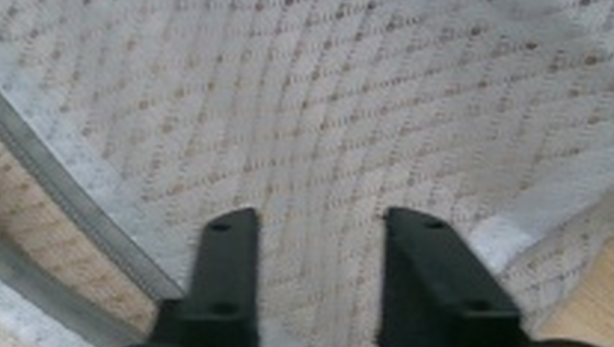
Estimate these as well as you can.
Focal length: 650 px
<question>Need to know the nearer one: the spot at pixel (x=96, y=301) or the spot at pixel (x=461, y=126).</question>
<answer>the spot at pixel (x=96, y=301)</answer>
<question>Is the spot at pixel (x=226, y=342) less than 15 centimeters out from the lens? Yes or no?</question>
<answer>yes</answer>
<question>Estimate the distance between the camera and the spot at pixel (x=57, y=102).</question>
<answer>16.3 centimeters</answer>
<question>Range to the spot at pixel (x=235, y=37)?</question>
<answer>18.0 centimeters</answer>
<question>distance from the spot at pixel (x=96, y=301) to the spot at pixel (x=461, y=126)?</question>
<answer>10.4 centimeters</answer>
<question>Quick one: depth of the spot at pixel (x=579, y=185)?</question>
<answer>16.8 centimeters</answer>
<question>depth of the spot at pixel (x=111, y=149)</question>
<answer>16.0 centimeters</answer>
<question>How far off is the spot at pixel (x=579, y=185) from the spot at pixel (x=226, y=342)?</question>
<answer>12.5 centimeters</answer>
